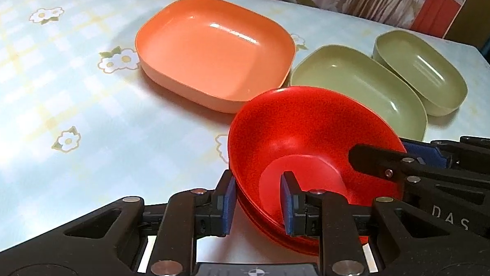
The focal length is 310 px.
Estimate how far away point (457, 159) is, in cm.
17.0
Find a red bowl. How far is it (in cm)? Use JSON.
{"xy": [303, 130], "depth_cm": 21.6}
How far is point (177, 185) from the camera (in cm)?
21.9
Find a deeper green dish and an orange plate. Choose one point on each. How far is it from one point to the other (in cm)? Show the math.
Deeper green dish: pixel (339, 69), depth: about 34.4 cm
Orange plate: pixel (218, 53), depth: about 32.1 cm
Difference in the image plane: about 13.6 cm
Depth difference = 34.4 - 32.1 = 2.3 cm
Distance = sqrt(difference in the image plane^2 + depth difference^2) = sqrt(13.6^2 + 2.3^2) = 13.8 cm
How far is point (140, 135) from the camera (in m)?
0.238
